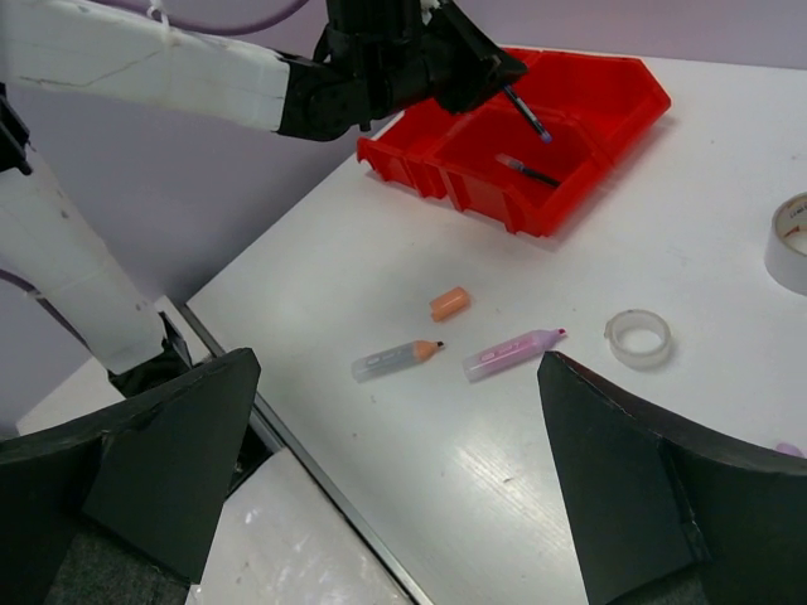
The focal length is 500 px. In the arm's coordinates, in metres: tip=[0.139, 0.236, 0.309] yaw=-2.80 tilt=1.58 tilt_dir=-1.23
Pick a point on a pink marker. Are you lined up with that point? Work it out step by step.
Pink marker: at (527, 345)
Spot straight below the gripper: (566, 573)
Error right in the image ~ 0.001 m
Error up in the image ~ 0.192 m
Image right, in the arm's axes = (cos(yaw), sin(yaw)) = (cos(-2.80), sin(-2.80)) = (-0.942, -0.335)
Image up, in the arm's axes = (-sin(yaw), cos(yaw)) = (0.335, -0.942)
Move = error right * image right + error up * image up = 0.001 * (-0.942, -0.335) + 0.192 * (0.335, -0.942) = (0.063, -0.181) m
Target = tip + move = (0.139, 0.236) + (0.063, -0.181) = (0.202, 0.055) m
Distance to move = sqrt(0.063**2 + (-0.181)**2) = 0.192 m
Lined up (within 0.02 m)? 0.192 >= 0.02, so no
